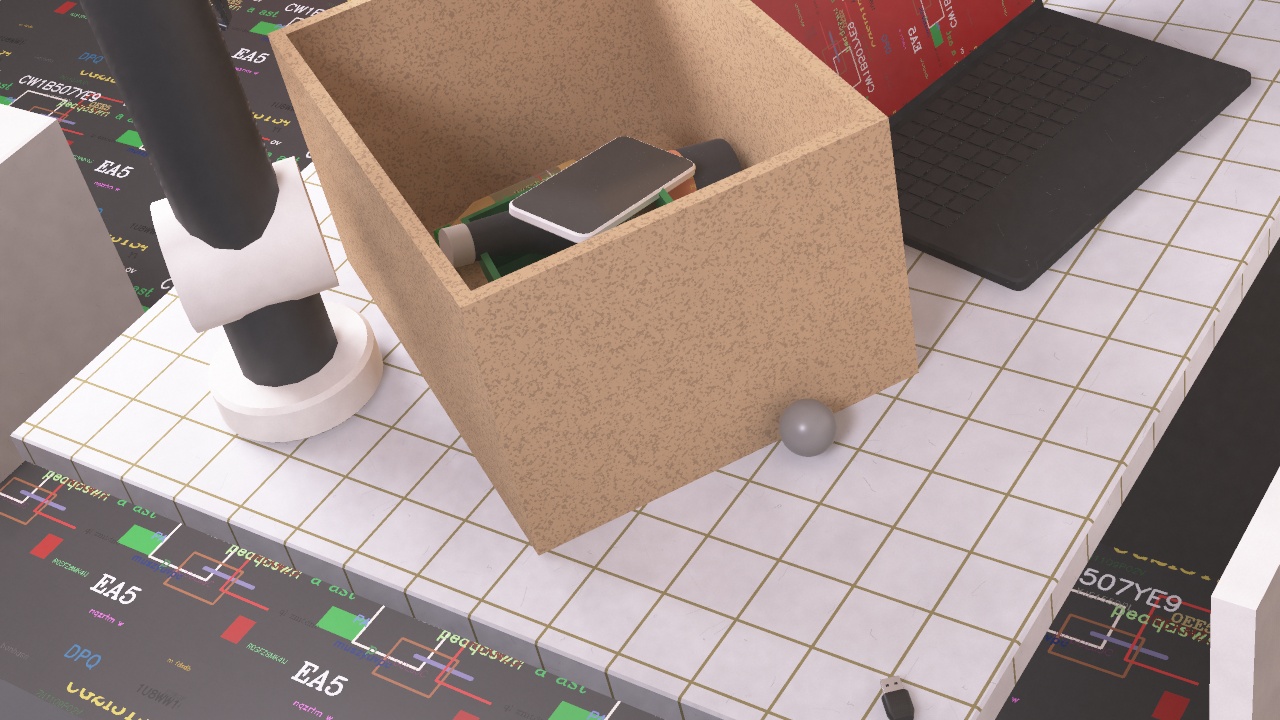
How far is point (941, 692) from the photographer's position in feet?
3.847

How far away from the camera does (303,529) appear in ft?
4.526

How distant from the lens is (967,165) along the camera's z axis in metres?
1.533

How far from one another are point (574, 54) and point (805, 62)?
32.5 cm

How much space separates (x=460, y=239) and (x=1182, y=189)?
547 millimetres

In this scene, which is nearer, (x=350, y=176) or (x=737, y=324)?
(x=737, y=324)

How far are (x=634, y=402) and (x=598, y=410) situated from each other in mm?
26

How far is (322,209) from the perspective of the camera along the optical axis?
5.487 ft

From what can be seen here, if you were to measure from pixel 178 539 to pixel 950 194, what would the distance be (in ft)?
4.556

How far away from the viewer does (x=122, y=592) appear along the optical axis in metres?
2.498

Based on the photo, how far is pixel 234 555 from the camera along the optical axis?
8.241 feet

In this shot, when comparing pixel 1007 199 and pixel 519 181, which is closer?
pixel 1007 199

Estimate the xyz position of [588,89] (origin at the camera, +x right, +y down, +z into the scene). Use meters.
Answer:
(-0.042, -0.222, 1.608)

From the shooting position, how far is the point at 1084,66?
63.22 inches

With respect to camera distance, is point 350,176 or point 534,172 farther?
point 534,172

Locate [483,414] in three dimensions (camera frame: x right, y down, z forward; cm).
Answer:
(-10.2, 3.6, 127.5)

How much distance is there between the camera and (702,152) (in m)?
1.477
